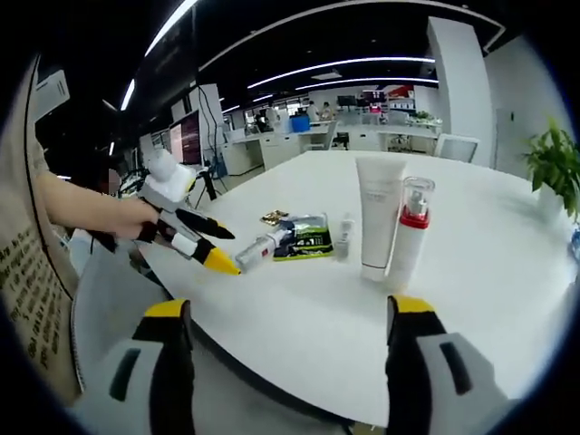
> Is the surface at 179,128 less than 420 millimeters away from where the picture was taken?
No.
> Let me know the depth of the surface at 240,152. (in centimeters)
375.7 centimeters.
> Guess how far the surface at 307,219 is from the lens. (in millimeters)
That's 465 millimeters.
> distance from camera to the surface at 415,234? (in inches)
7.2 inches or so.
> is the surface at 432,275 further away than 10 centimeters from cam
Yes.
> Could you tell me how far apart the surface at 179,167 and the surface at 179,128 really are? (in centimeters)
Roughly 66.0 centimeters.
